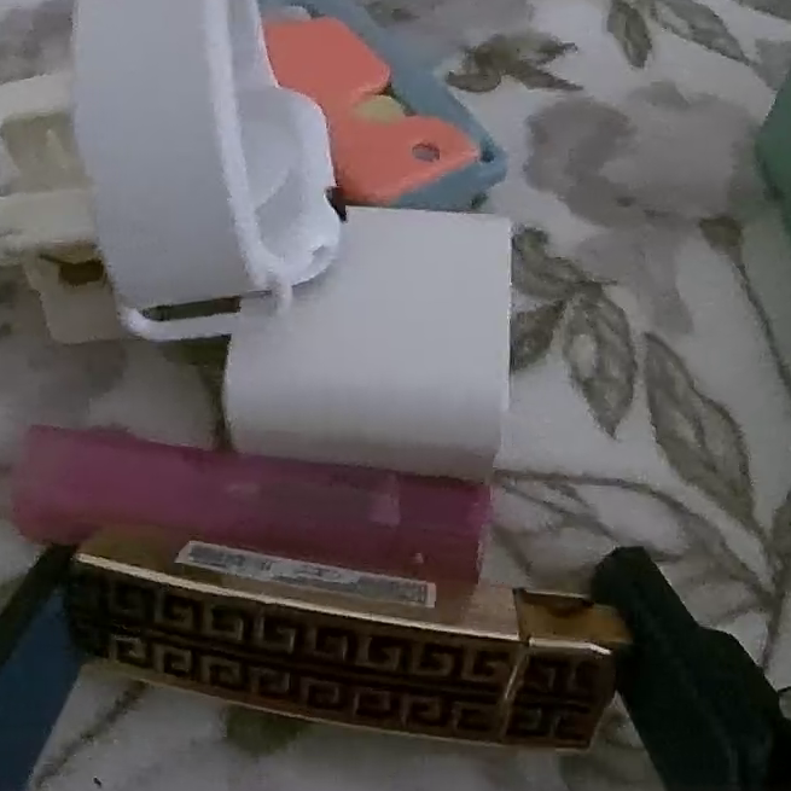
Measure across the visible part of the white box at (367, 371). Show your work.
Physical span ≈ 4.2 cm
Edge pixels: (356, 465), (387, 210)
Span in the image = sqrt((387 - 356)^2 + (465 - 210)^2) = 257 px
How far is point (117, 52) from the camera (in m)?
0.081
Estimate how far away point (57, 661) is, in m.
0.093
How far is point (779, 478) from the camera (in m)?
0.124
